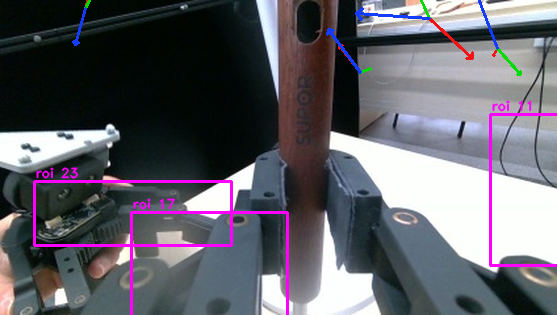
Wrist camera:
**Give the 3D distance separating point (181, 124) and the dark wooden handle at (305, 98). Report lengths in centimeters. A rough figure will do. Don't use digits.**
One hundred five centimetres.

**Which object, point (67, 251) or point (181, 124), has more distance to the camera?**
Point (181, 124).

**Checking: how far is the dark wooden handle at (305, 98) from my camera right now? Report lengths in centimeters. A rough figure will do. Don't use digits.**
Nine centimetres.

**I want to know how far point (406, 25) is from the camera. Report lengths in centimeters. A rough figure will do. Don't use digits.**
One hundred fifty centimetres.

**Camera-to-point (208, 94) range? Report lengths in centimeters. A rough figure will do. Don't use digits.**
One hundred ten centimetres.

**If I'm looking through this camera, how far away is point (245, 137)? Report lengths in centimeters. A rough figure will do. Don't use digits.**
One hundred twenty-three centimetres.

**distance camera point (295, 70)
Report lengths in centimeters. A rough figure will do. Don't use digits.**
Nine centimetres.

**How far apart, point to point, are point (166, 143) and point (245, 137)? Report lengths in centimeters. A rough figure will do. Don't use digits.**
Thirty-three centimetres.

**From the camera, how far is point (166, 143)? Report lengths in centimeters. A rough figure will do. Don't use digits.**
One hundred five centimetres.

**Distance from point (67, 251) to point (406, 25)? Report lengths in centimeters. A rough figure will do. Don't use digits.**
One hundred seventy-three centimetres.

